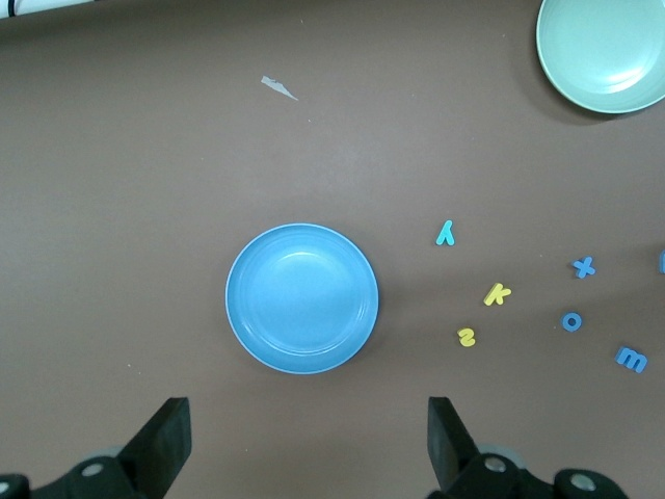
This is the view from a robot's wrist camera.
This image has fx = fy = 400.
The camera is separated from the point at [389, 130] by 0.522 m.
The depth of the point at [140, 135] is 0.530 m.
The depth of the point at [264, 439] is 0.562 m.
